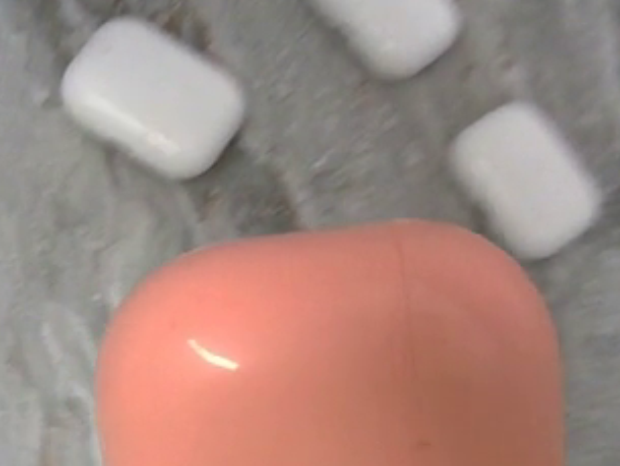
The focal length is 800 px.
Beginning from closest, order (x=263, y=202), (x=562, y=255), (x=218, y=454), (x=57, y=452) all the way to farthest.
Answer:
1. (x=218, y=454)
2. (x=57, y=452)
3. (x=263, y=202)
4. (x=562, y=255)

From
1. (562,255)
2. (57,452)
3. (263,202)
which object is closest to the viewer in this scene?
(57,452)

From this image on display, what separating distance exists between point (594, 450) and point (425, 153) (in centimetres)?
13.2

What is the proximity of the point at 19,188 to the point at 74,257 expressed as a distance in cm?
3.1

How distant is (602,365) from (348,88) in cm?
14.8

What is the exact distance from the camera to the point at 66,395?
25.8cm

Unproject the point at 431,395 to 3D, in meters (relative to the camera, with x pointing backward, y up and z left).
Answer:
(-0.068, -0.014, -0.011)

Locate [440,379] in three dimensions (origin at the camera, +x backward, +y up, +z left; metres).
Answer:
(-0.068, -0.013, -0.011)

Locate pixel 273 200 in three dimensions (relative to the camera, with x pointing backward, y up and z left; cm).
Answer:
(-29.7, 1.2, 1.3)

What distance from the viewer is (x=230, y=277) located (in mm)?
75

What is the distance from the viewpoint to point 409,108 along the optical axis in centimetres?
32.3

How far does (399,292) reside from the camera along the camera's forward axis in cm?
6.9

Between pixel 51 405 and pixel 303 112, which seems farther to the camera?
pixel 303 112

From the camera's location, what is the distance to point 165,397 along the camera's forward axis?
0.237 feet

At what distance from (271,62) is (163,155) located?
0.067 m

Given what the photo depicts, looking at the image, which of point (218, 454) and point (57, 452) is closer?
point (218, 454)

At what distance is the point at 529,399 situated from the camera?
2.82 inches

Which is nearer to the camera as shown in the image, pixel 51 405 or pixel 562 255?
pixel 51 405

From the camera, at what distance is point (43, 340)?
0.860 feet

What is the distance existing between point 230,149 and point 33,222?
75 millimetres

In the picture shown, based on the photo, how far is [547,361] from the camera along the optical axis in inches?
2.90

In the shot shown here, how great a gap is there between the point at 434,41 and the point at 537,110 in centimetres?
5.7

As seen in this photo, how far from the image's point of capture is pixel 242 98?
292 millimetres
